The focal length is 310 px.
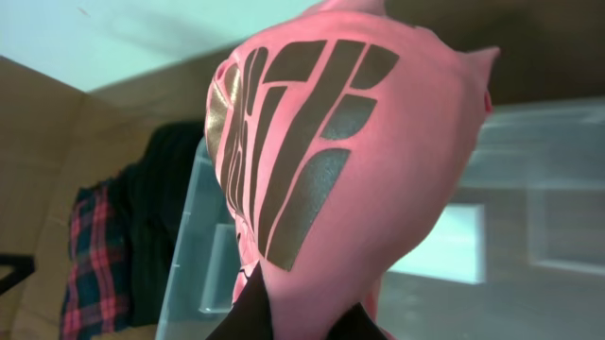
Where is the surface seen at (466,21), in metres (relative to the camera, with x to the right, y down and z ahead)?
(0.185, -0.164, 0.338)

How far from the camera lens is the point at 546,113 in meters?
0.278

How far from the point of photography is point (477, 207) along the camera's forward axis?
285 mm

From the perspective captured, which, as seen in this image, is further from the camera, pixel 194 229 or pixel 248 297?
pixel 194 229

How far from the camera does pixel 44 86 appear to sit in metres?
0.749

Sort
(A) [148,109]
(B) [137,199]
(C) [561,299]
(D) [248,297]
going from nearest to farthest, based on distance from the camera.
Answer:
1. (D) [248,297]
2. (C) [561,299]
3. (B) [137,199]
4. (A) [148,109]

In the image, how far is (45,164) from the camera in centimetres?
75.5

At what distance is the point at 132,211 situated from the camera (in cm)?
48.6

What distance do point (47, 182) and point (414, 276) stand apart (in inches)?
34.45

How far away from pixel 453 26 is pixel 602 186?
21.3 centimetres

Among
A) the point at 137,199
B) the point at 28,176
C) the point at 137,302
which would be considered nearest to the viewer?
the point at 137,302

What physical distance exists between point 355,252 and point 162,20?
55.8 cm

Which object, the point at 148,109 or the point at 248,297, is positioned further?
the point at 148,109

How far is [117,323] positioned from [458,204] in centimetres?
48.0

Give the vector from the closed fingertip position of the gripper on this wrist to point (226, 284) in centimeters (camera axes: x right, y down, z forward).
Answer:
(-7.3, 8.1, 21.0)

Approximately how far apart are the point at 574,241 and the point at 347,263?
274mm

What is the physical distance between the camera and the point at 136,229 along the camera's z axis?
18.40 inches

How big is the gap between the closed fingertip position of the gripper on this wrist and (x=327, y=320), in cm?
3.7

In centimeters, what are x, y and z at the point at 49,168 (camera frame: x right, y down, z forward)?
(-62.6, 0.0, 76.0)

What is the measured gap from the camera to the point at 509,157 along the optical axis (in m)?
0.283

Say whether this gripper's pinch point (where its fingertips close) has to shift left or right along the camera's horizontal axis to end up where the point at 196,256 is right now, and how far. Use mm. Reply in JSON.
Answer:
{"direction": "left", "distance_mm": 99}

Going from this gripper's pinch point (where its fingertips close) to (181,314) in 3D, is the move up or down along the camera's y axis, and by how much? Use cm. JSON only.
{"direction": "down", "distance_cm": 10.0}

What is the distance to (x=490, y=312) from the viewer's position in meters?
0.261

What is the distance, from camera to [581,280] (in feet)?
0.784

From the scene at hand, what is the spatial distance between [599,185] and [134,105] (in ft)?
2.430

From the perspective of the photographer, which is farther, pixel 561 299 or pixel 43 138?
pixel 43 138

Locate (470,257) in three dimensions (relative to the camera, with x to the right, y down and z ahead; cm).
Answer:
(15.6, 8.1, 27.8)
